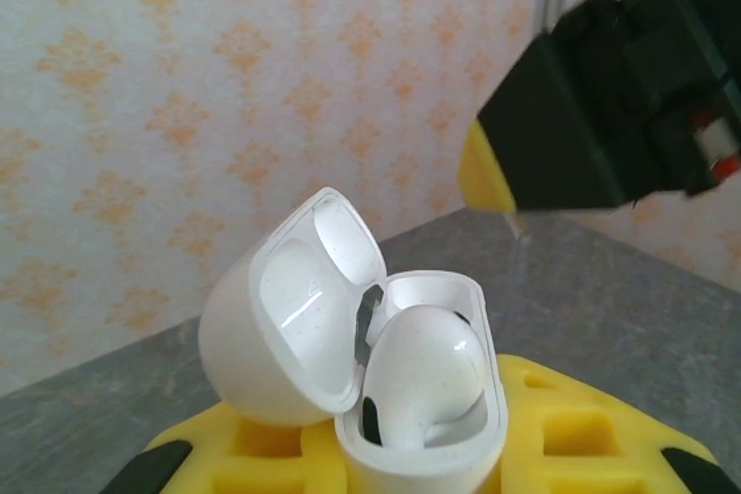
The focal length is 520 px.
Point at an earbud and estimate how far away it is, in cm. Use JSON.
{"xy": [428, 370], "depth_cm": 6.3}
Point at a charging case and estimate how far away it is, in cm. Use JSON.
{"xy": [278, 321], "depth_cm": 6.1}
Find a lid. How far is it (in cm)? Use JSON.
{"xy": [312, 270], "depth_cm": 7.5}
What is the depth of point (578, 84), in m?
0.161
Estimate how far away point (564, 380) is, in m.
0.077
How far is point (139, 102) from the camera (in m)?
0.467
